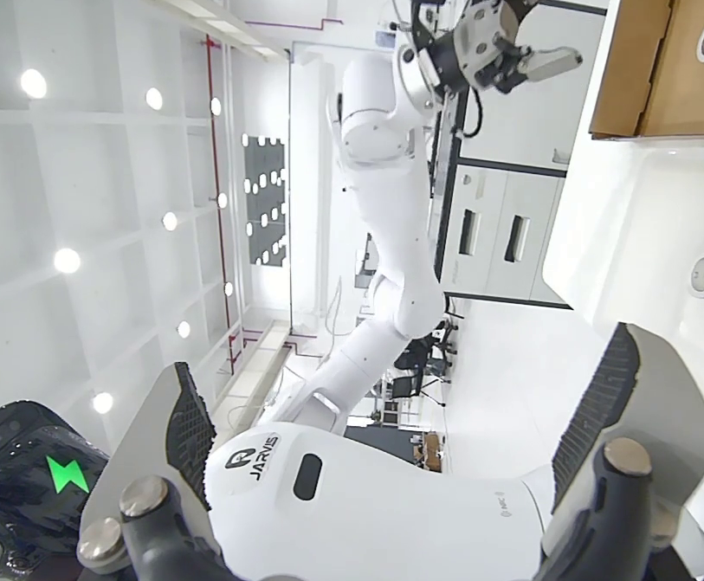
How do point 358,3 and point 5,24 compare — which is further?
point 358,3

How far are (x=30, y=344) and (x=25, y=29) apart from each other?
2.65m

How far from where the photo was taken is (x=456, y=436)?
14.831 feet

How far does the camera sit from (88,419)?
448.5 centimetres

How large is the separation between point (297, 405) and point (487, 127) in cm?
79.0

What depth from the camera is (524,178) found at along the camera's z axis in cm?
104.7

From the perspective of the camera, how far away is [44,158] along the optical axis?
406.7 centimetres

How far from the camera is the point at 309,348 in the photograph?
7160mm

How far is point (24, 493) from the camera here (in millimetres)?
454

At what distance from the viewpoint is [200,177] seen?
633.9 cm

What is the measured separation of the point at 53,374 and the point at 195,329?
2.23 meters

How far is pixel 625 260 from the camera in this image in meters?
0.57

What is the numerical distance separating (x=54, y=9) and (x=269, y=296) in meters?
4.19

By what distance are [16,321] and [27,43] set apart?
2.33m

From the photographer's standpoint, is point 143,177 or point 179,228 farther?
point 179,228

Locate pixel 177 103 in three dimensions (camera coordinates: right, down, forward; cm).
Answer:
(-223.0, -232.1, 578.6)

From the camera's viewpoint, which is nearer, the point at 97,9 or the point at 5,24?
the point at 5,24

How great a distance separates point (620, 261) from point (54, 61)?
16.611 ft

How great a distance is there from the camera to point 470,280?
1.13 metres

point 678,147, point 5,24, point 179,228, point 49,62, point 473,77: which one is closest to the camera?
point 473,77

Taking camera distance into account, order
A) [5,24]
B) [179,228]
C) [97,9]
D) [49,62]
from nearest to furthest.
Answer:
1. [5,24]
2. [49,62]
3. [97,9]
4. [179,228]

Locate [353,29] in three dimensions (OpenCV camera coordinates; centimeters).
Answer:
(-2.0, -354.0, 608.7)

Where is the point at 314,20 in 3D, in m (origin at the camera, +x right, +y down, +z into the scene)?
(-0.549, -3.680, 6.173)
